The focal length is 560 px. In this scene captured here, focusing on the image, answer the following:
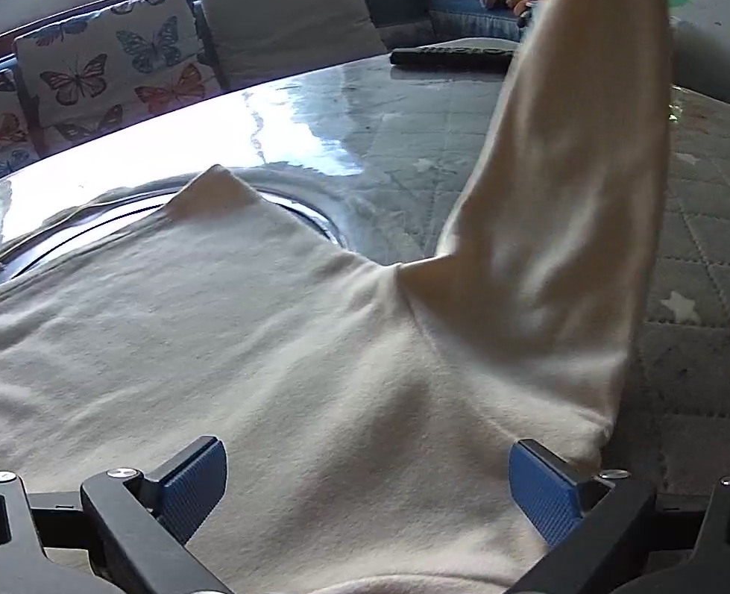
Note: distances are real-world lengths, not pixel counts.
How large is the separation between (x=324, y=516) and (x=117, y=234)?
0.850 ft

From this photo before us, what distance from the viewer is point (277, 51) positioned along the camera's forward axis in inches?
69.79

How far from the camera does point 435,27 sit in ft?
6.901

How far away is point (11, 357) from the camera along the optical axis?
249 mm

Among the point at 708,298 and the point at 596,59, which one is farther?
the point at 708,298

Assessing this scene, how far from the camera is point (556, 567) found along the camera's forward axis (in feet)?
0.217

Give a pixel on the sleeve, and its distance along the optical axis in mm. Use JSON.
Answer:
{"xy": [581, 146], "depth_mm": 207}

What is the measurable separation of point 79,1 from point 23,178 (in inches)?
85.37

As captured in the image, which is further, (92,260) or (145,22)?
(145,22)

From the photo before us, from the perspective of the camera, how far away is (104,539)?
3.17 inches

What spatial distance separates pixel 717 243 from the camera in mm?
276

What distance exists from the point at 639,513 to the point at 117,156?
1.718 feet

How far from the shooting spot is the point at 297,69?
180.6cm

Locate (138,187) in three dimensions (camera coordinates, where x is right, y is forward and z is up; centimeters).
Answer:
(-18.1, 41.2, 8.8)

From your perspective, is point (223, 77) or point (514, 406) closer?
point (514, 406)

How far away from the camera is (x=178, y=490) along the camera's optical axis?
0.109 metres

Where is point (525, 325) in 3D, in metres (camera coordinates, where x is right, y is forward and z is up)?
(0.064, 0.214, -0.011)

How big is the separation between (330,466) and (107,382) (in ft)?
0.390

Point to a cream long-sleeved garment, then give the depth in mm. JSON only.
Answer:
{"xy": [186, 355], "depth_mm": 241}
